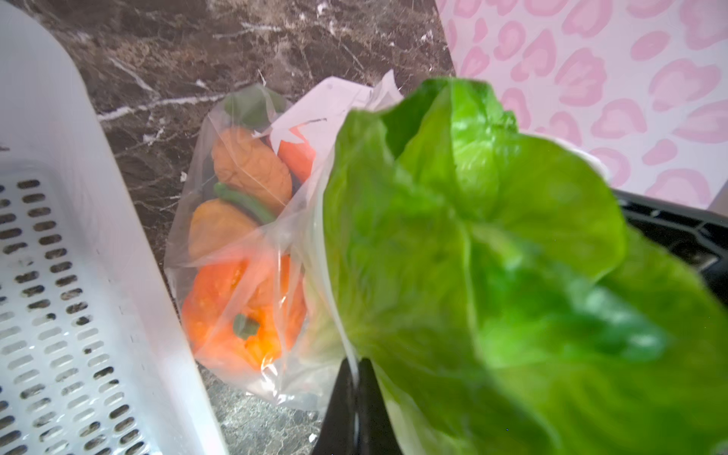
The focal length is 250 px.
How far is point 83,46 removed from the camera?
206 mm

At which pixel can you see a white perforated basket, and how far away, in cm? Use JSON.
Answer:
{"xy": [59, 118], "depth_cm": 12.0}

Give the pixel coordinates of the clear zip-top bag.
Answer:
(243,243)

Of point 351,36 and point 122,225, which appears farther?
point 351,36

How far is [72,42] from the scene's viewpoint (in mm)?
203

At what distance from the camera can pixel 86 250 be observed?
18.6 centimetres

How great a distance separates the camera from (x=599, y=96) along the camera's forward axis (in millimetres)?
428

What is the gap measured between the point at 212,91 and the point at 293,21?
0.146m

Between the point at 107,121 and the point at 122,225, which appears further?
the point at 107,121

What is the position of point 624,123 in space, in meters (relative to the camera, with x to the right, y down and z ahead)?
(0.442, -0.158, 0.416)

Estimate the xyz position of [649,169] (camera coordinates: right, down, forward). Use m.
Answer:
(0.476, -0.086, 0.410)

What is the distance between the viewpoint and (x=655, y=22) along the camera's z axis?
36.7 centimetres

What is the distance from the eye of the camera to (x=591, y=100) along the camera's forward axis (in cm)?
43.6

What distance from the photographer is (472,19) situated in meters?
0.535

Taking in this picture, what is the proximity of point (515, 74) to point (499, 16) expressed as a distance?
0.357 ft

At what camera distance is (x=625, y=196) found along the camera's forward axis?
0.103 m

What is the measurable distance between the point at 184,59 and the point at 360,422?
0.315m

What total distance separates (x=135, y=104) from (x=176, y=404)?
22.8 centimetres

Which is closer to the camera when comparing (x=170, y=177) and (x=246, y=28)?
(x=170, y=177)
